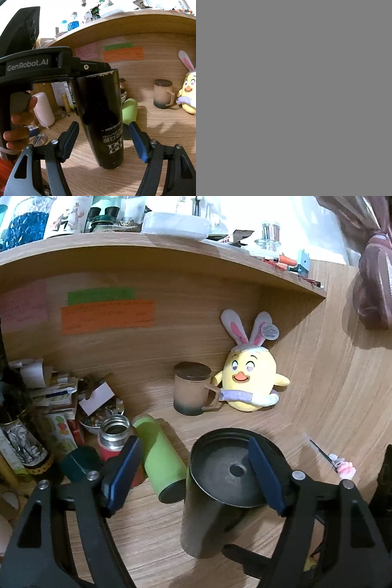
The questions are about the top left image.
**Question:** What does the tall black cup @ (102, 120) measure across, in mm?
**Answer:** 56 millimetres

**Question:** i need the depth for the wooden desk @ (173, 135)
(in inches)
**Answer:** 8.5 inches

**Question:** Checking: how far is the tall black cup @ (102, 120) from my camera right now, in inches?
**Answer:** 4.2 inches

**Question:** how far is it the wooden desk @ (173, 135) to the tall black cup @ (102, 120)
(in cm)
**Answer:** 25.9 centimetres

